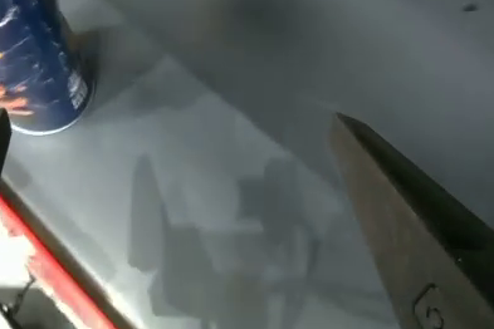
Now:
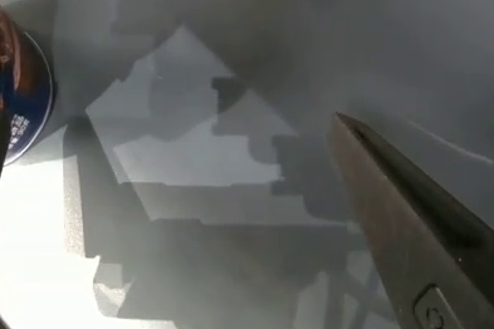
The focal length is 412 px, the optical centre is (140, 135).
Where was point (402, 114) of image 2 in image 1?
[298, 91]
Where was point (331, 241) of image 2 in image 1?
[255, 171]
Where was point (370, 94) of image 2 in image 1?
[277, 80]
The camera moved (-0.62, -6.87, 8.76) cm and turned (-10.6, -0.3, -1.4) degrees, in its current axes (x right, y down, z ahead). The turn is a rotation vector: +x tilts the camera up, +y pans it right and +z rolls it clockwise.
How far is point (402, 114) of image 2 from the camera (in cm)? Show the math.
Match in image 1: (298, 91)
Lens distortion: small
Without the rotation = (298, 91) rotated by (10.6, 0.3, 1.4) degrees = (308, 15)
Parallax in y = 15 - 114 = -99 px
Pixels from centre = 15 - 135 = -120 px
Depth = (focal length * move down - pixels from centre * move ahead) / parallax = (412 * (-6.87) - (-120) * 8.76) / (-99) = (-2830.44 - (-1051.2)) / (-99) = -1779.24 / (-99) = 18.0 cm
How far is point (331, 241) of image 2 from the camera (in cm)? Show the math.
Match in image 1: (255, 171)
Lens distortion: small
Without the rotation = (255, 171) rotated by (10.6, 0.3, 1.4) degrees = (257, 97)
Parallax in y = 97 - 241 = -144 px
Pixels from centre = 97 - 135 = -38 px
Depth = (focal length * move down - pixels from centre * move ahead) / parallax = (412 * (-6.87) - (-38) * 8.76) / (-144) = (-2830.44 - (-332.88)) / (-144) = -2497.56 / (-144) = 17.3 cm
